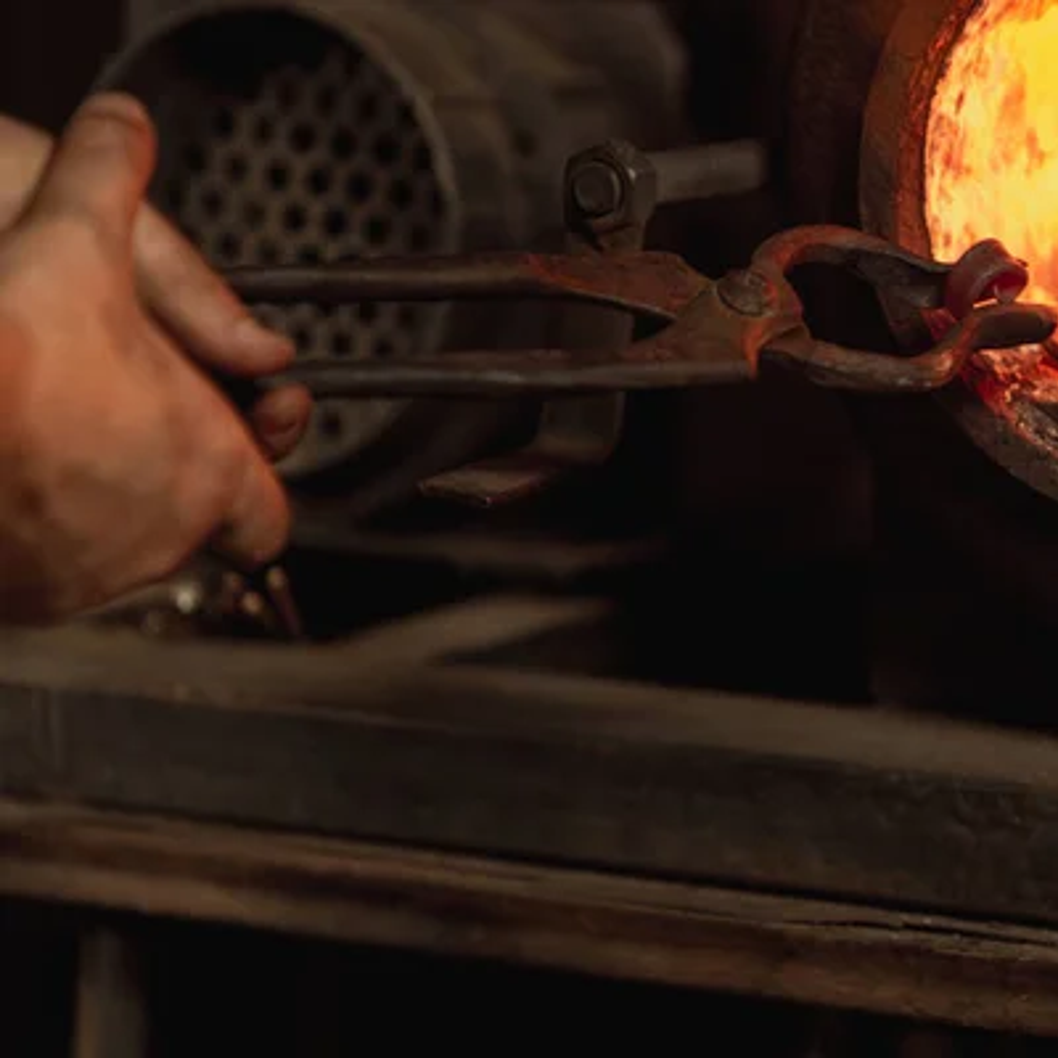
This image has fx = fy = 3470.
(1) The rusty tongs located at (x=689, y=308) or the perforated metal plate located at (x=310, y=202), farther from camera?
Solution: perforated metal plate
(2) Tell me how far into the scene the spot at pixel (x=324, y=85) sits, measured from the camera. Give it in m. Digits only.
Solution: 1.79
(3) what is distance of the spot at pixel (x=771, y=739) to the camera
Give it in m. Digits only.
Solution: 1.45
(4) The spot at pixel (x=107, y=781) — depth in m? Digits only.
Solution: 1.51
